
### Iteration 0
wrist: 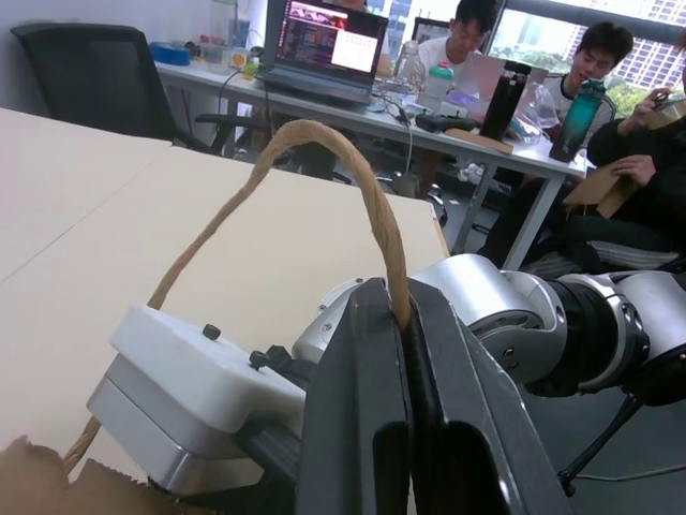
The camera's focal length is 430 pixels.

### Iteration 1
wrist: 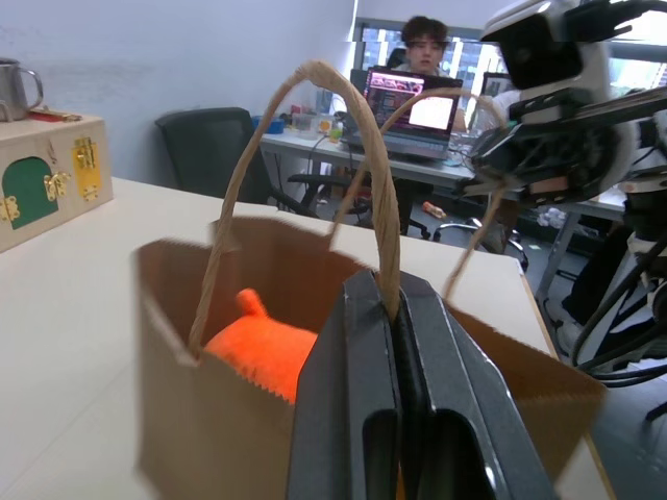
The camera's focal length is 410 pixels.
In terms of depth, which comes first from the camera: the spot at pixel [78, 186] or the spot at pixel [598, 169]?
spot at pixel [598, 169]
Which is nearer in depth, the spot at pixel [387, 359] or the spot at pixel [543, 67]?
spot at pixel [387, 359]
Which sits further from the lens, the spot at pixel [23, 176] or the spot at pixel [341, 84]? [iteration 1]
spot at pixel [23, 176]
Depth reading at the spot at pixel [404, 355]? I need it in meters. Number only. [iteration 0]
0.07
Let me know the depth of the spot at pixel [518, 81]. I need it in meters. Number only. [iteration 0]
1.07
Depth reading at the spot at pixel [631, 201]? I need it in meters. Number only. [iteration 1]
0.34
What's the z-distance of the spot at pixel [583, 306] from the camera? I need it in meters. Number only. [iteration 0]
0.23
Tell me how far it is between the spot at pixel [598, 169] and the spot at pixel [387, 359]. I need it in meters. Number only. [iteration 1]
0.23
